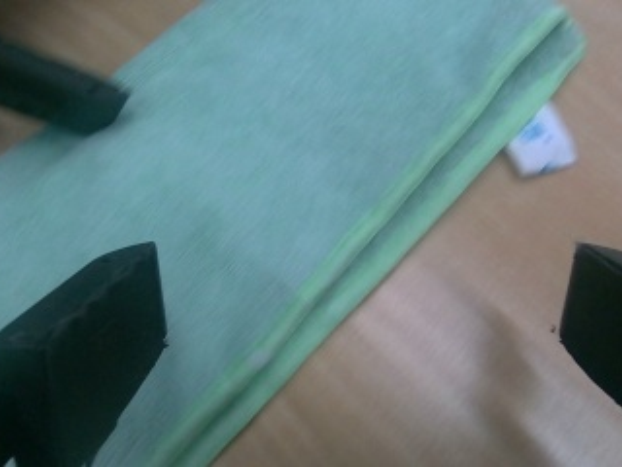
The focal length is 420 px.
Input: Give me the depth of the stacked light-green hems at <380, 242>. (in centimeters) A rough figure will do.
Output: approximately 13cm
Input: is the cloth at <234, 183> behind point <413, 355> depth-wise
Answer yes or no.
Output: yes
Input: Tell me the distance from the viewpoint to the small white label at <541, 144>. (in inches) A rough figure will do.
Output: approximately 5in
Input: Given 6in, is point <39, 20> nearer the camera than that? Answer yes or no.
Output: no
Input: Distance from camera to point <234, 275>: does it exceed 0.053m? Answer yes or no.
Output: yes
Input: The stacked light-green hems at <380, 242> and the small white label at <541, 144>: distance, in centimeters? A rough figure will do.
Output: approximately 6cm
